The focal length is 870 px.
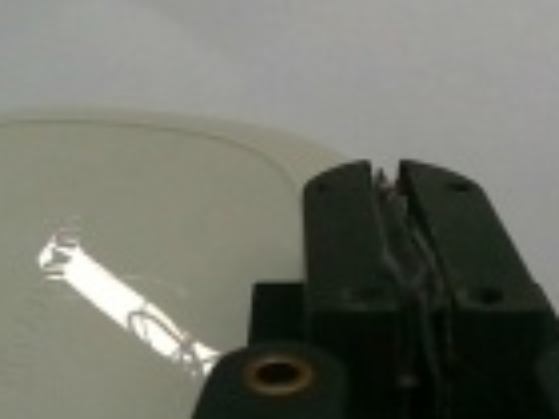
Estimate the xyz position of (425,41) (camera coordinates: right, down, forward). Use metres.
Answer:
(0.054, -0.062, 0.315)

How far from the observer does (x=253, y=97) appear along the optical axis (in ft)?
1.00

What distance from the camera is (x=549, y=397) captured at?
0.228ft

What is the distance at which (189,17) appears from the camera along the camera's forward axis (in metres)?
0.34

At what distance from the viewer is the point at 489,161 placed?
0.909ft

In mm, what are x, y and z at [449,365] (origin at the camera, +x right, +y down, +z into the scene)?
(16, 14, 81)

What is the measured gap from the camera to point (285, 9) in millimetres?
334

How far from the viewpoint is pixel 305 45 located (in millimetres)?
320

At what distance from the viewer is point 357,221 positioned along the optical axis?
100 mm

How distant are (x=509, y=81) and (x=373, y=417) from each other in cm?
23.6

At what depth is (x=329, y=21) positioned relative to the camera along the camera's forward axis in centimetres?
32.7

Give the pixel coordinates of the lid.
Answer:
(21, 305)
